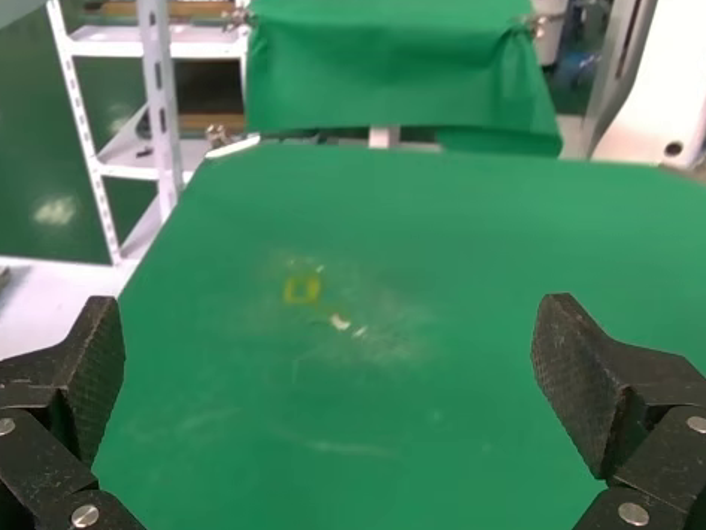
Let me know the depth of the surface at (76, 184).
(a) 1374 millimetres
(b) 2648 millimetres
(b)
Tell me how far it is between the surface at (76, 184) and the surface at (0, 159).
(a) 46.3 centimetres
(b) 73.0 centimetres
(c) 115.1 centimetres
(a)
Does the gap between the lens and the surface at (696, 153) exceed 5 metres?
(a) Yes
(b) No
(b)
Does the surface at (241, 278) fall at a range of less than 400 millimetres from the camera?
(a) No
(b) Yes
(a)
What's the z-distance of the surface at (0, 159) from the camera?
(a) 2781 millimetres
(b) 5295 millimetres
(a)
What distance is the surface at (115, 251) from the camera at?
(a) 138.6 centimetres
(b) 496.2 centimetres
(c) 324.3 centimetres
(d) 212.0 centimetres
(d)
